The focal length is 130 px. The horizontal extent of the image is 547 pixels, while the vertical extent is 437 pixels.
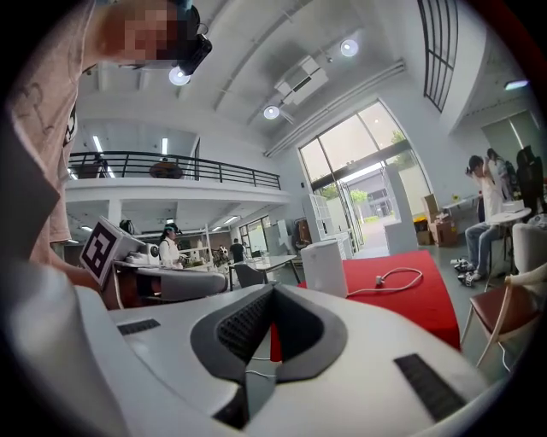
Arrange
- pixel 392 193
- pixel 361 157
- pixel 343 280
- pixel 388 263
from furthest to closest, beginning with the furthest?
pixel 361 157 > pixel 392 193 > pixel 388 263 > pixel 343 280

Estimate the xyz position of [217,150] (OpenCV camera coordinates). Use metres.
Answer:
(-1.736, -2.079, 3.539)

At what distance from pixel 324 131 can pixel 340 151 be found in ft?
3.13

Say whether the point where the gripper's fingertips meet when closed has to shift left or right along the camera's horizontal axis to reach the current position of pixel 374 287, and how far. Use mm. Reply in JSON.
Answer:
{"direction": "right", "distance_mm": 445}

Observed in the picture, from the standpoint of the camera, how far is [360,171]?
3314mm

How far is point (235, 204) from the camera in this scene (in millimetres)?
3922

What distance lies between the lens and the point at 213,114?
3438mm

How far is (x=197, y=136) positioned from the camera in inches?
138.59

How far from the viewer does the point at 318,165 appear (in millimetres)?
4185

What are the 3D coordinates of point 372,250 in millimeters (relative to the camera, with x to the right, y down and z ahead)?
(2714, 904, 3002)

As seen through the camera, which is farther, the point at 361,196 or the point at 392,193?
the point at 361,196

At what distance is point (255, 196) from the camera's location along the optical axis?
373.6cm

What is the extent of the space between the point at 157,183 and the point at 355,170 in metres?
5.00

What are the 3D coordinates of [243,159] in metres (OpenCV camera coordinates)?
(-1.027, -1.972, 4.049)

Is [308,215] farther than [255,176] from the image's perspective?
No

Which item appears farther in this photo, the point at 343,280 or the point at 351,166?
the point at 351,166

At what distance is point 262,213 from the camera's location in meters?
5.30

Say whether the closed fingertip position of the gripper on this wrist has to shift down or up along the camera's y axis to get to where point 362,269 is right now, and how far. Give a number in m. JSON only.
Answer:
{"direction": "down", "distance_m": 0.255}

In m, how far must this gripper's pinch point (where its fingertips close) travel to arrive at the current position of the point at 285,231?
3.98

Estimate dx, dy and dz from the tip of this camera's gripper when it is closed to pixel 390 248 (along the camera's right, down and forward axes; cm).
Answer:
(224.6, 54.5, 184.6)

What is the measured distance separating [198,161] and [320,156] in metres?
3.85

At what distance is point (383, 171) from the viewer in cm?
217.3

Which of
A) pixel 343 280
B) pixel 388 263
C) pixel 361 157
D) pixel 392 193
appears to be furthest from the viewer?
pixel 361 157

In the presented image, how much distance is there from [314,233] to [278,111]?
141.15 inches

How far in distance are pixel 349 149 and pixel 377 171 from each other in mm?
1084

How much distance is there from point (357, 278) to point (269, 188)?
4.15 m

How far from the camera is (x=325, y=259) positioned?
417mm
